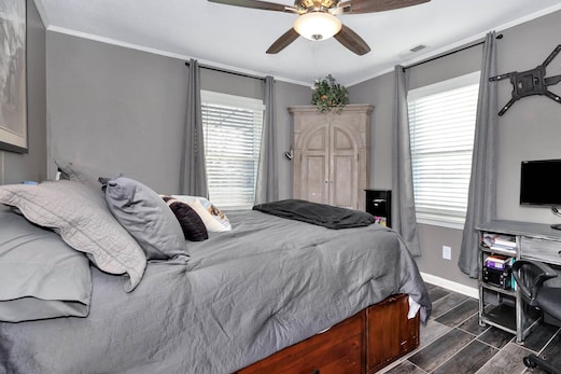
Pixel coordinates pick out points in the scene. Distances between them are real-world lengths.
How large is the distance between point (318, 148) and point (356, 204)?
37.5 inches

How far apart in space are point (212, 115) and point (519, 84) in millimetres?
3319

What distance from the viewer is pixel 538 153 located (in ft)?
7.71

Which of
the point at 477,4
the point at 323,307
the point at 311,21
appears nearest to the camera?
the point at 323,307

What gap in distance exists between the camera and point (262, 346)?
1.28 m

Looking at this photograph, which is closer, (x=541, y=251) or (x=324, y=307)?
(x=324, y=307)

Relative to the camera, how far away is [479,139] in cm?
265

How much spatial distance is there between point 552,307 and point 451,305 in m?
1.42

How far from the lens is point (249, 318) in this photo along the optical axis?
1.25 meters

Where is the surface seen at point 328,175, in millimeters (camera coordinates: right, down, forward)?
(700, -165, 4015)

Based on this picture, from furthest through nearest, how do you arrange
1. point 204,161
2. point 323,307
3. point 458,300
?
point 204,161 → point 458,300 → point 323,307

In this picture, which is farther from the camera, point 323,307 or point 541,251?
point 541,251

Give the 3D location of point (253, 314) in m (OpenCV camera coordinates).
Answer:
(-0.11, 0.55, 1.27)

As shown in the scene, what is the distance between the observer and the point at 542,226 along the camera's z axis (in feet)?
7.11

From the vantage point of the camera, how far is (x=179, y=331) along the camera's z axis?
109 cm

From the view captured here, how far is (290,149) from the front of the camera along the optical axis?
426cm

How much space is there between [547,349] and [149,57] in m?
4.55

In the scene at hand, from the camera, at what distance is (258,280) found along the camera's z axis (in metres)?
1.31

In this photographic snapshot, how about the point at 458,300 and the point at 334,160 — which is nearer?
the point at 458,300

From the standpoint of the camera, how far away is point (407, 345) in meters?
1.90

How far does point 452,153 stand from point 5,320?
3527 millimetres

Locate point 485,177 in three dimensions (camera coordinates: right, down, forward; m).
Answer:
(1.99, -0.09, 2.63)

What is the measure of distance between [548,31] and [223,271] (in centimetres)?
324
